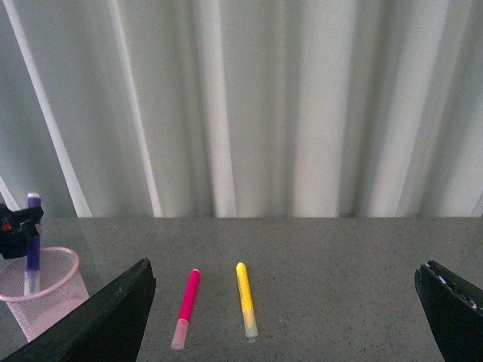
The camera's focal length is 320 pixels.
The camera is separated from the pink pen by 426mm.
The TCP must translate sideways to align with the pink pen, by 101mm left.
